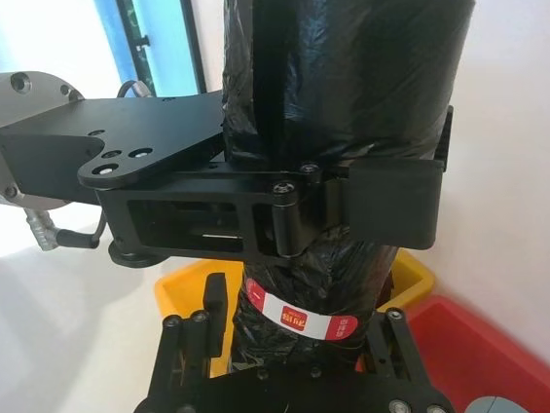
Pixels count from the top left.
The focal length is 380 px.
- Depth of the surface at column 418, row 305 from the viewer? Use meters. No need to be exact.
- 0.36 m
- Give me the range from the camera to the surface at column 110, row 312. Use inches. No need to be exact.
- 19 in
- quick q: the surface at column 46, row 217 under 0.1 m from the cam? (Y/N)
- N
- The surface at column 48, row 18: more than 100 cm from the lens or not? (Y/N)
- Y
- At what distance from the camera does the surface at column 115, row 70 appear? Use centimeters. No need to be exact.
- 160 cm
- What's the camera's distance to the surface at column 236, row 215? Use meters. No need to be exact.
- 0.09 m
